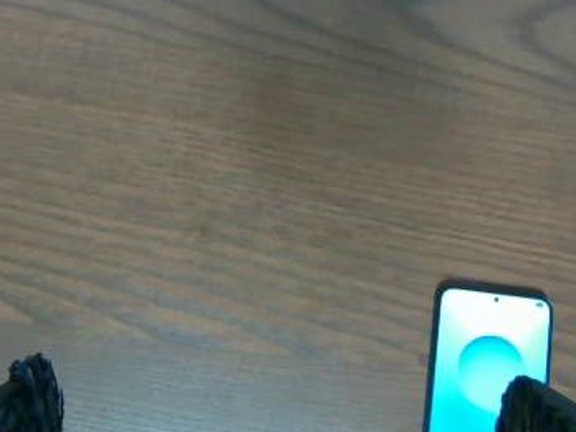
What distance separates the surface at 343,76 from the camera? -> 0.370 m
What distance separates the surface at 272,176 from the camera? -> 0.355 m
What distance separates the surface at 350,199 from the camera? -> 0.357 m
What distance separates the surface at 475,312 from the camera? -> 0.346 m
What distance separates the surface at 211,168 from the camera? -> 0.352 m
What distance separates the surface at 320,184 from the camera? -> 0.357 m
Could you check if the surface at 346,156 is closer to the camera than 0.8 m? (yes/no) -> yes
